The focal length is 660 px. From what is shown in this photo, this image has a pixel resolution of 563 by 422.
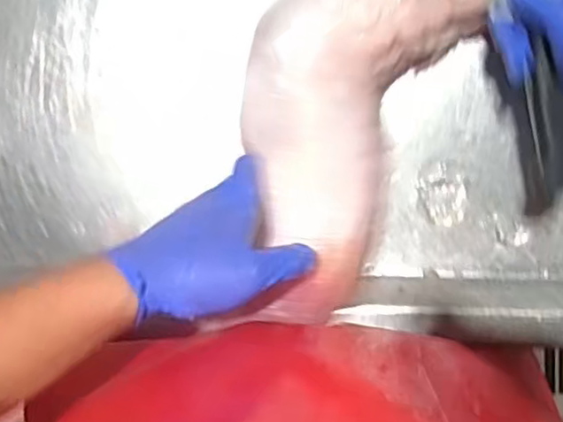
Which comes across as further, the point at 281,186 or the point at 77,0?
the point at 77,0

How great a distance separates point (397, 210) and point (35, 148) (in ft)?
1.01

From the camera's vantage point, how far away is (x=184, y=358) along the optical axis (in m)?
0.41

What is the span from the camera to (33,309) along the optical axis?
0.36 m

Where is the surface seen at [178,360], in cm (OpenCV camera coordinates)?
(-6.1, 8.9, 41.2)

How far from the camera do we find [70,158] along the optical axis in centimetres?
56.9

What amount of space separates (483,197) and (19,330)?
1.144 feet

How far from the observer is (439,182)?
526mm

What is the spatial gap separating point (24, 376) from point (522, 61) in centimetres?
35.0

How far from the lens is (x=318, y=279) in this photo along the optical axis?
0.47 metres

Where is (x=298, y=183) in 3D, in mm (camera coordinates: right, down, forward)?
(13, -20, 478)

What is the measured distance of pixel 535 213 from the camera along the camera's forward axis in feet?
1.70

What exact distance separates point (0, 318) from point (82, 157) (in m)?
0.24

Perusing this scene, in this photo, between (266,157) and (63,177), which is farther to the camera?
(63,177)

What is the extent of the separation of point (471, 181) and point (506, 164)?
0.104 ft

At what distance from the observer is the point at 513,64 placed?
0.42m

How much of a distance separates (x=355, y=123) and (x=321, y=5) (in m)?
0.09

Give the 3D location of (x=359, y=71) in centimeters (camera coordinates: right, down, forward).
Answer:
(5.8, -10.4, 47.9)

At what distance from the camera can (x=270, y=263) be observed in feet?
1.33

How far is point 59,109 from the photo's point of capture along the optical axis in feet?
1.87

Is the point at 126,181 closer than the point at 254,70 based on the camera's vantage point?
No
